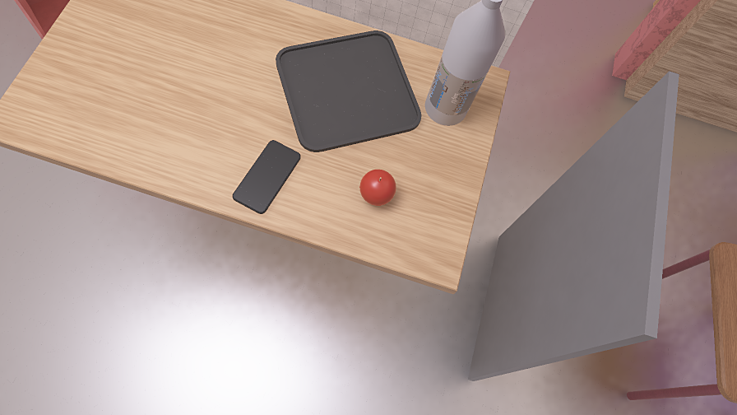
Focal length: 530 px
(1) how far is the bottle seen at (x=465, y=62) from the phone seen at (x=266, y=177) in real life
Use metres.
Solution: 0.409 metres
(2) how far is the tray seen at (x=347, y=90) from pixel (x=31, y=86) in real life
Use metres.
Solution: 0.604 metres
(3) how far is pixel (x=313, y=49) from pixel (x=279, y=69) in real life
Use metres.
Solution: 0.090 metres
